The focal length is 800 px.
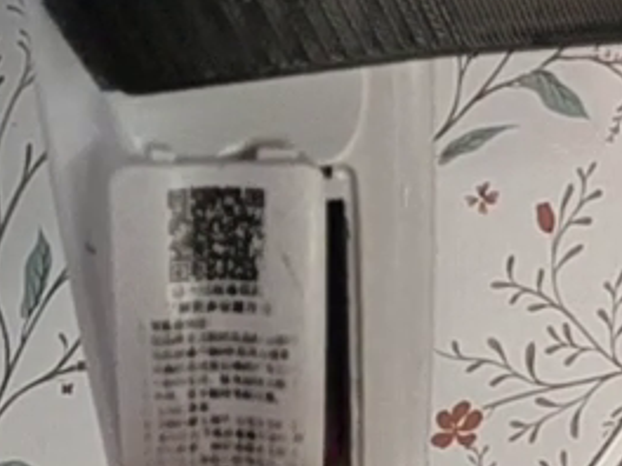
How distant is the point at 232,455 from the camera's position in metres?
0.09

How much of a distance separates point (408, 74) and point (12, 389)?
206mm

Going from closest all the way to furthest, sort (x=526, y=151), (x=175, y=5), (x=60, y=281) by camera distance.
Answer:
1. (x=175, y=5)
2. (x=60, y=281)
3. (x=526, y=151)

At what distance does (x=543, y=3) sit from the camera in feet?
0.25

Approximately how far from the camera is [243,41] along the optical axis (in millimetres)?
77

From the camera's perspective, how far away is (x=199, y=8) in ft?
0.25

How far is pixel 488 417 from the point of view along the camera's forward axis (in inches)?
11.09

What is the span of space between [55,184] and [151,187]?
0.050ft

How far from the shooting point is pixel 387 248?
0.10 metres

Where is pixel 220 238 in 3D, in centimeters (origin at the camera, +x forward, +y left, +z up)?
(8.8, 1.0, -0.1)

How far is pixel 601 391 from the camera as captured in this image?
0.29 meters

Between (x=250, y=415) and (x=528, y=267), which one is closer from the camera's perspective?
(x=250, y=415)

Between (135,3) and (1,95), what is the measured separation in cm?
19.0

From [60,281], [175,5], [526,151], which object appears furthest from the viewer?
[526,151]

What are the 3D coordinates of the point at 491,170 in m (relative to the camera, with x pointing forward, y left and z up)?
(0.275, -0.063, 0.021)

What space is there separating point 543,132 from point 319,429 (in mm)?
210

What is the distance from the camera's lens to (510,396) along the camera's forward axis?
0.927ft

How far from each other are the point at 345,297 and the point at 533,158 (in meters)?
0.20

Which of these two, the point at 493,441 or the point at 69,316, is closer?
the point at 69,316

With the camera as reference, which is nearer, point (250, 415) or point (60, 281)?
point (250, 415)

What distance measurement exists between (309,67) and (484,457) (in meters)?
0.23

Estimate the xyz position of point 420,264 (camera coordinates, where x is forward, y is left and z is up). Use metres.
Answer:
(0.101, -0.014, -0.004)

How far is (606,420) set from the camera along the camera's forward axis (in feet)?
0.95
